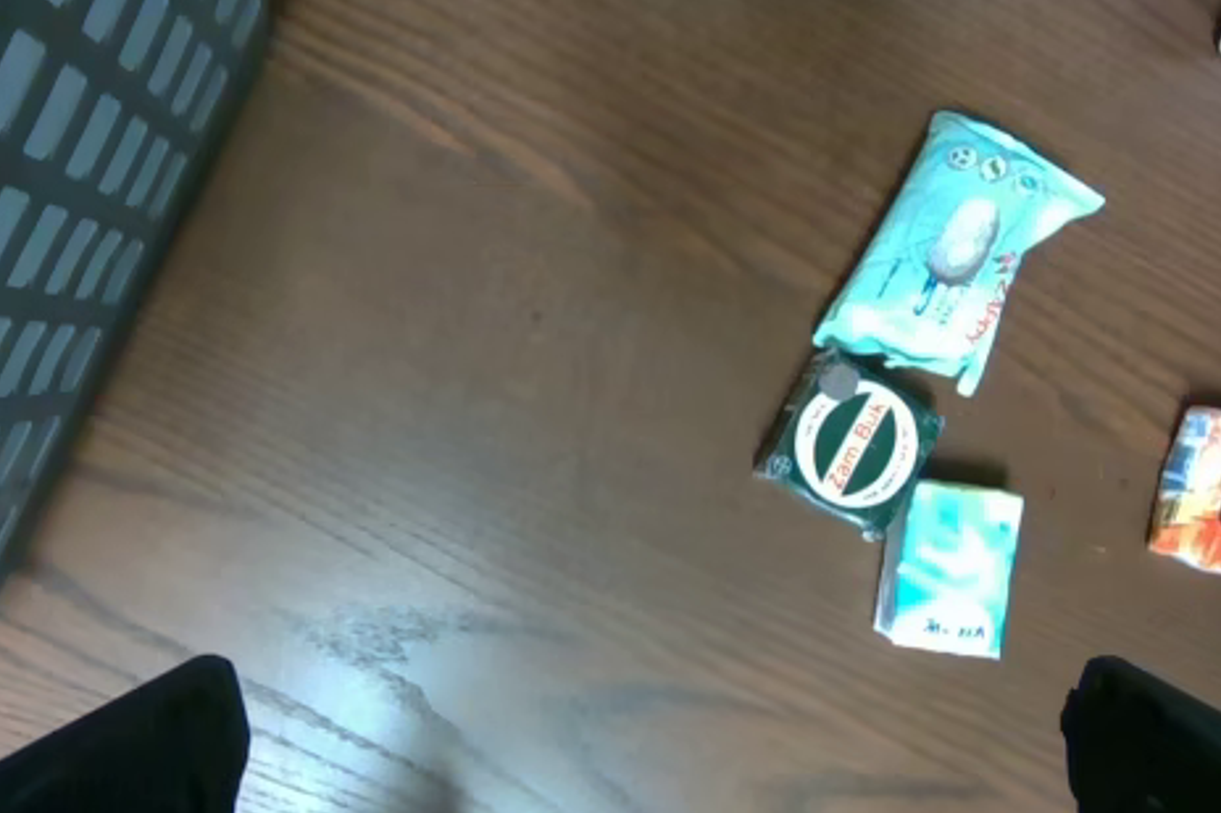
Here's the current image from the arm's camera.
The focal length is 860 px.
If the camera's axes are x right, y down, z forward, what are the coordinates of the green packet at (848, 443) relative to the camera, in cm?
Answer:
(8.8, 1.6, 37.7)
